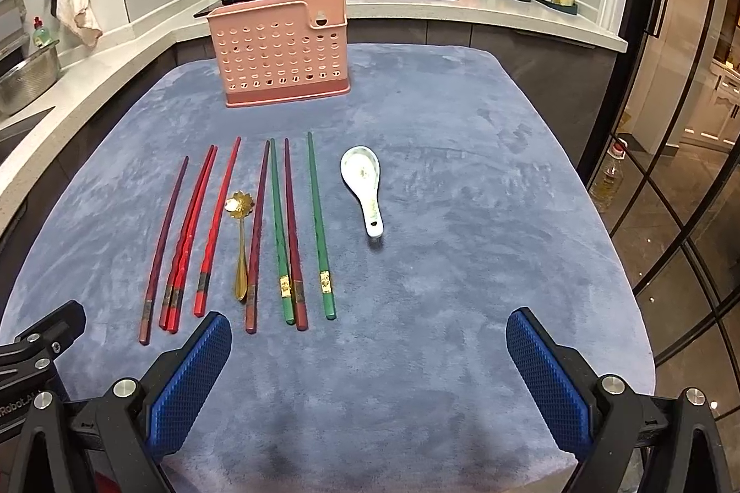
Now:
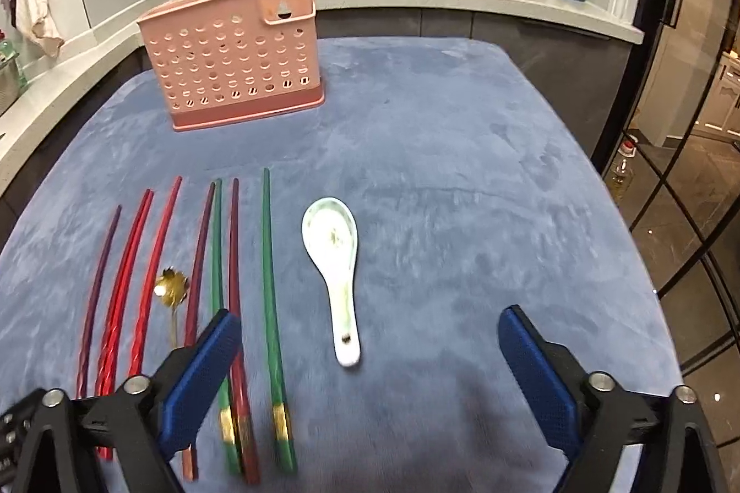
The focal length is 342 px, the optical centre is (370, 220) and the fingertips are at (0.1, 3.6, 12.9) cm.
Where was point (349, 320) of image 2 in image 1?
[376, 214]
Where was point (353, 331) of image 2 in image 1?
[379, 219]
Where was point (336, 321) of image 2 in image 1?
[366, 216]
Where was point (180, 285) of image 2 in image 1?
[248, 203]
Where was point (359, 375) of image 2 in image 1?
[381, 252]
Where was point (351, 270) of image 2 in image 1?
[375, 190]
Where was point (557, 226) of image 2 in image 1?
[523, 175]
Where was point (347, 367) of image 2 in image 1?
[374, 242]
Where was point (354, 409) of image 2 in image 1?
[377, 274]
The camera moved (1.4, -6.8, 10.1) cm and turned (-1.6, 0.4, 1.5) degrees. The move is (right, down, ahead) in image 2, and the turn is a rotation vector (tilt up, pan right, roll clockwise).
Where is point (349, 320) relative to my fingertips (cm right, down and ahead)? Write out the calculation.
In image 1: (376, 214)
Lens distortion: small
Corrected for the turn = (376, 214) rotated by (1.6, -0.4, -1.5) degrees = (373, 204)
Shift in y = 204 − 320 = -116 px
Pixels from centre = 204 − 220 = -16 px
Depth = (focal length × move down − pixels from centre × move ahead) ÷ shift = (342 × (-6.8) − (-16) × 10.1) ÷ (-116) = (-2325.6 − (-161.6)) ÷ (-116) = -2164 ÷ (-116) = 18.7 cm
Right of the camera ≈ -1.2 cm
Down from the camera ≈ 5.7 cm
Offset = (right, down, depth) − fingertips = (-1.2, 5.7, 18.7) − (0.1, 3.6, 12.9) = (-1.3, 2.1, 5.8) cm
Between the fingers? no
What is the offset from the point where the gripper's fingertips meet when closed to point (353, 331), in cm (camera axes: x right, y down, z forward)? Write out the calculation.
In image 1: (379, 219)
Lens distortion: small
Corrected for the turn = (379, 219) rotated by (1.6, -0.4, -1.5) degrees = (376, 209)
Shift in y = 209 − 331 = -122 px
Pixels from centre = 209 − 220 = -11 px
Depth = (focal length × move down − pixels from centre × move ahead) ÷ shift = (342 × (-6.8) − (-11) × 10.1) ÷ (-122) = (-2325.6 − (-111.1)) ÷ (-122) = -2214.5 ÷ (-122) = 18.2 cm
Right of the camera ≈ -0.9 cm
Down from the camera ≈ 6.1 cm
Offset = (right, down, depth) − fingertips = (-0.9, 6.1, 18.2) − (0.1, 3.6, 12.9) = (-1.0, 2.5, 5.3) cm
Between the fingers? no
